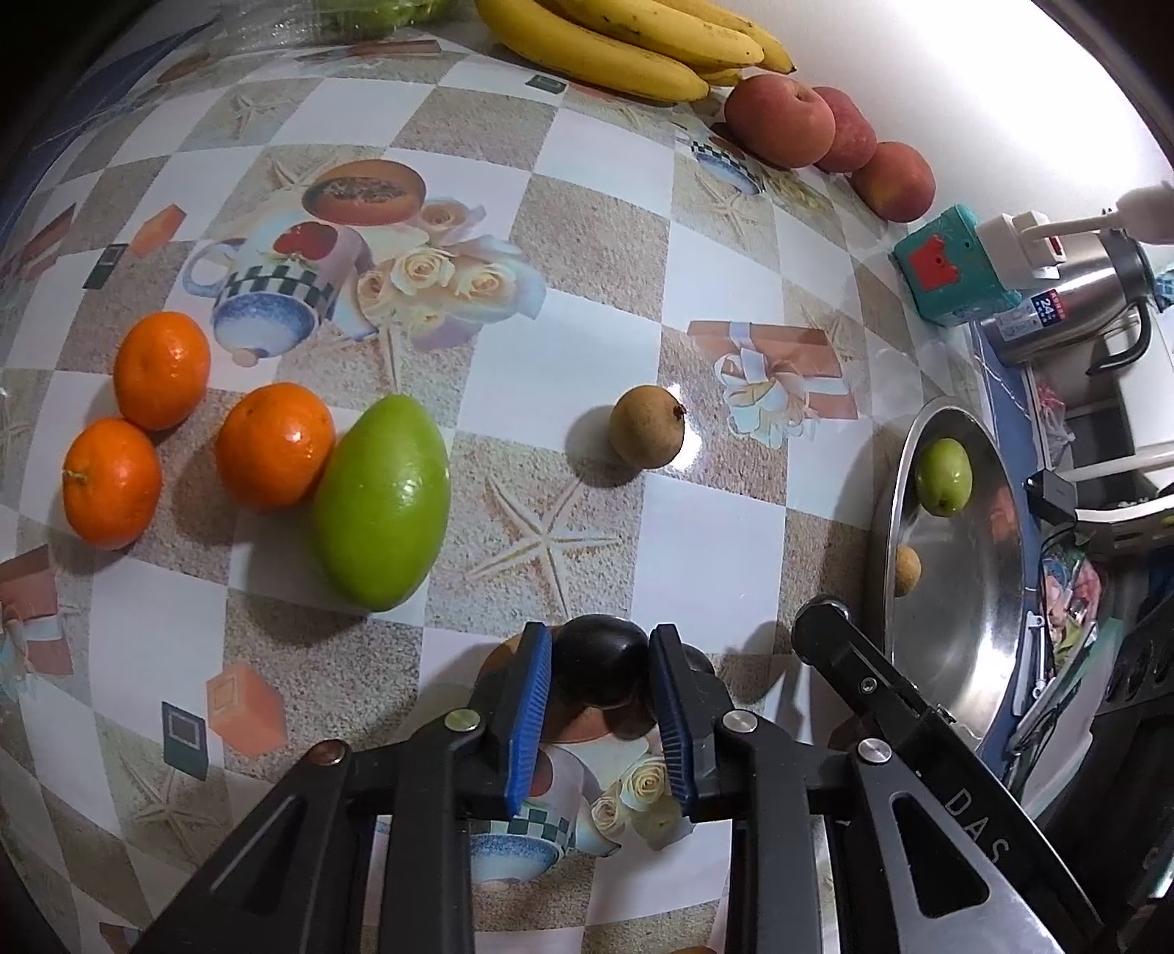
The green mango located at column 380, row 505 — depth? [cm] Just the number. 9.4
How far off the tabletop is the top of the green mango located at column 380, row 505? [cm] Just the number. 3.3
